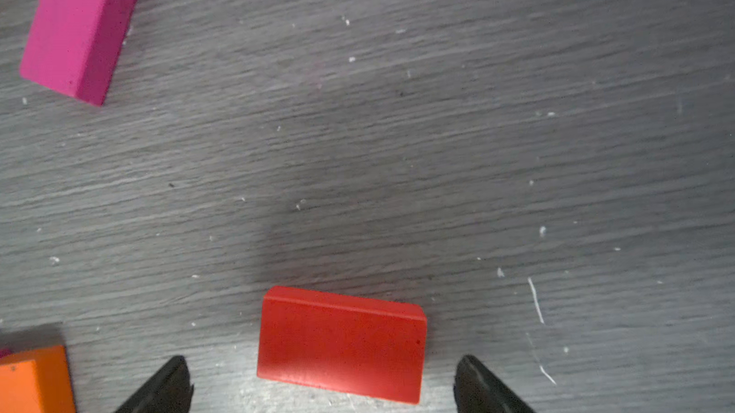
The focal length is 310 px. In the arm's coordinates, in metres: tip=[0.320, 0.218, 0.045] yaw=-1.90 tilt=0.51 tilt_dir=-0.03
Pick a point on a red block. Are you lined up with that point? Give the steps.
Red block: at (345, 344)
Going straight down, the gripper lands at: (337, 346)
Offset right in the image ≈ 0.004 m
Offset up in the image ≈ 0.001 m
Image right, in the arm's axes = (cos(yaw), sin(yaw)) = (cos(-1.90), sin(-1.90)) = (-0.323, -0.946)
Image up, in the arm's axes = (-sin(yaw), cos(yaw)) = (0.946, -0.323)
Move = offset right × image right + offset up × image up = 0.004 × (-0.323, -0.946) + 0.001 × (0.946, -0.323) = (0.000, -0.004) m
Goal = tip + move = (0.320, 0.218) + (0.000, -0.004) = (0.320, 0.214) m
Length of the move = √(0.000² + (-0.004)²) = 0.004 m
Lined up (within 0.02 m)? 0.004 < 0.02, so yes
